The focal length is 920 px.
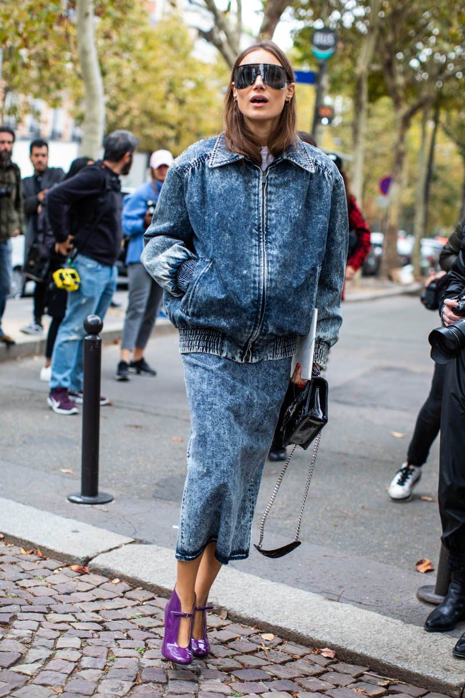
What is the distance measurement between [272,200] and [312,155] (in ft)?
0.83

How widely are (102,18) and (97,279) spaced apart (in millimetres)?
9213

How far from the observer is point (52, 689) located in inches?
117

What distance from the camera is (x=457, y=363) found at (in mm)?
3621

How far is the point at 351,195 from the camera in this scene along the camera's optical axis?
7.27 meters

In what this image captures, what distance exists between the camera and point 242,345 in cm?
309

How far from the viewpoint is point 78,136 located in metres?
52.3

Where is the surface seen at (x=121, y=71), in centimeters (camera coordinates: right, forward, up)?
(-427, 3538, 1070)

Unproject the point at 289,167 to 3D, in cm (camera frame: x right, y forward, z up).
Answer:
(19, 309, 61)

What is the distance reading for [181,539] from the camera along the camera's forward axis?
313cm

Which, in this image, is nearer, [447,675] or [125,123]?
[447,675]

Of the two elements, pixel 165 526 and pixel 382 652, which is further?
pixel 165 526

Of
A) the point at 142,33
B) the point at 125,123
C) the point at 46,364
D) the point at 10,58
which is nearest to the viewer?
the point at 46,364

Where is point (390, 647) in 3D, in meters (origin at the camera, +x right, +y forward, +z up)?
(0.60, 3.47, -1.13)

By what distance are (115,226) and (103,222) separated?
0.12 meters

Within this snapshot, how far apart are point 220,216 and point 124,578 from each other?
1779 millimetres

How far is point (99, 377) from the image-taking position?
4.90 metres

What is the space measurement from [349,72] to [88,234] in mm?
26291

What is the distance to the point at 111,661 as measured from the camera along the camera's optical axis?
127 inches

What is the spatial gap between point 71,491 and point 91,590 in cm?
134

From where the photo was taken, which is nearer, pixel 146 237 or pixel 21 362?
pixel 146 237

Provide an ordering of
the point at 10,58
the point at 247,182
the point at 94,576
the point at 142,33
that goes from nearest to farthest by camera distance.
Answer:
1. the point at 247,182
2. the point at 94,576
3. the point at 10,58
4. the point at 142,33

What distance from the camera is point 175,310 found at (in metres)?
3.10
